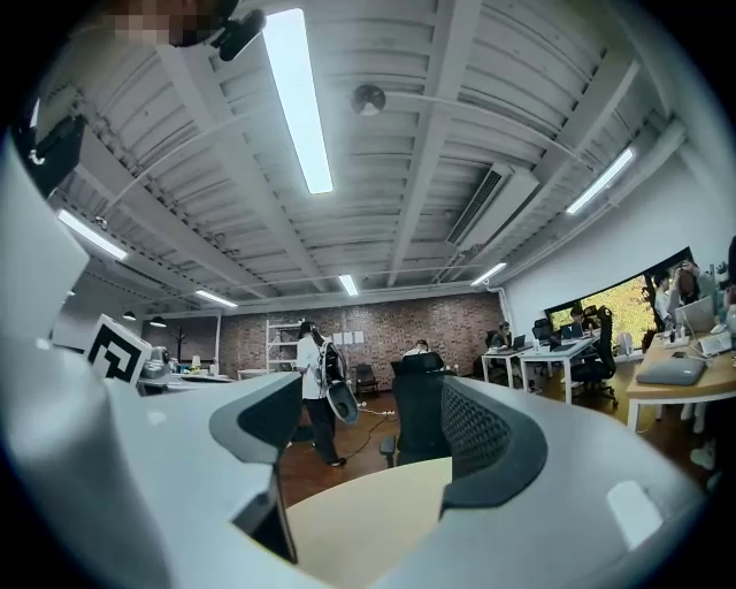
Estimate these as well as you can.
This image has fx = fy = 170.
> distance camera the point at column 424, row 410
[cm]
Looks like 105.6 centimeters.
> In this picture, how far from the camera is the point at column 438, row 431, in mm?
I'd estimate 945 millimeters.
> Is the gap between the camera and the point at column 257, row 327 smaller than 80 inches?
Nope.
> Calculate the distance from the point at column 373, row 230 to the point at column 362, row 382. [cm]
The distance is about 314.1 centimeters.
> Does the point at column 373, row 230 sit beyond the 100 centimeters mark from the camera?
Yep.
